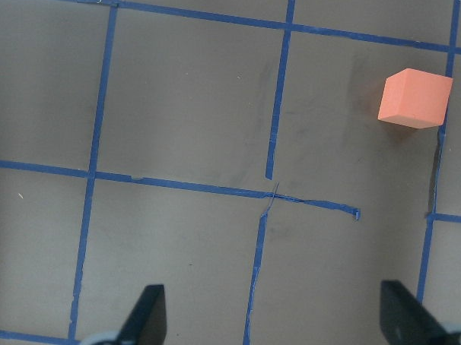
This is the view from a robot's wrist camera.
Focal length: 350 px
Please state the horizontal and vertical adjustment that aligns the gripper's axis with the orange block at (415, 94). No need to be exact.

right by 0.20m, up by 0.11m

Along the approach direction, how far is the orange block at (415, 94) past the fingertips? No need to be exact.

around 0.29m

